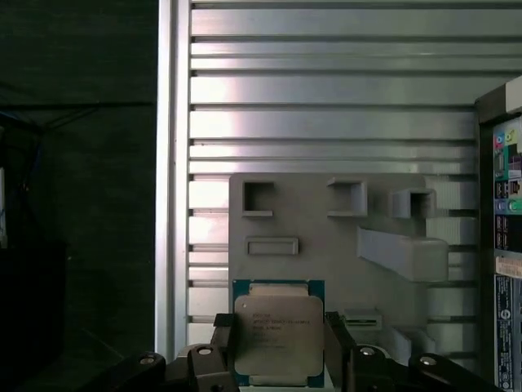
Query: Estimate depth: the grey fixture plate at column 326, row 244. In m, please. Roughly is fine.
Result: About 0.36 m.
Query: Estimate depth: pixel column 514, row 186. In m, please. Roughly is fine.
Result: About 0.32 m.
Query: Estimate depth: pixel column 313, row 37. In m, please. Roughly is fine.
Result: About 0.37 m.
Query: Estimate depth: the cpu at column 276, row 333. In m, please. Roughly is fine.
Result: About 0.15 m.
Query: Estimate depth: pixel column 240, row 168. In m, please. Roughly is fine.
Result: About 0.37 m.
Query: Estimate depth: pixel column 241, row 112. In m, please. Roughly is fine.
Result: About 0.37 m.
